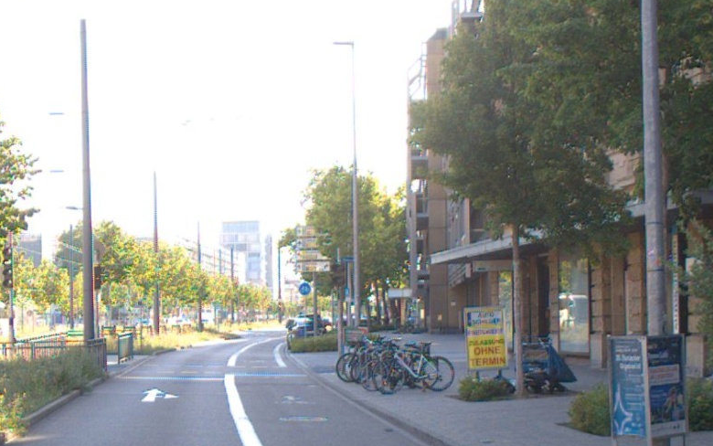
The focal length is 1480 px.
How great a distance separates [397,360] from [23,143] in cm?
872

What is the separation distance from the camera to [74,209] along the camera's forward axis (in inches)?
1664

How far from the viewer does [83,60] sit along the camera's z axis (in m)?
42.6

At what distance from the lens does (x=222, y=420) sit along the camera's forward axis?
22.8 metres

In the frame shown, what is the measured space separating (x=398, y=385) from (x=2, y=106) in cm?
963

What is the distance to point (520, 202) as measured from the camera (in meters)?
27.6

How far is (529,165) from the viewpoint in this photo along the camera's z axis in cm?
2775

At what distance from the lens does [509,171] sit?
90.7ft

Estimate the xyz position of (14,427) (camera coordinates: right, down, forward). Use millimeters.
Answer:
(-4310, 2447, 18205)

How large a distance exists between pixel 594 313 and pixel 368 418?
52.1ft

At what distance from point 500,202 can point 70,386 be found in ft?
29.1

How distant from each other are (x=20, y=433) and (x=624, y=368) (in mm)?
8114

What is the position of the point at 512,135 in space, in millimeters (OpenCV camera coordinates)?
(2739, -1473, 26822)

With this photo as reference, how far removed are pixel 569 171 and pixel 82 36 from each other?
18.6 metres

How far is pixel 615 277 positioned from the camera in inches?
1486

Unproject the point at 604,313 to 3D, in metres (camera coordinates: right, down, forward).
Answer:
(6.19, 2.19, 37.81)

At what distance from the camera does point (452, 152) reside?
27.1 m

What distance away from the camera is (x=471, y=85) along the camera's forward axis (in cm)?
2707
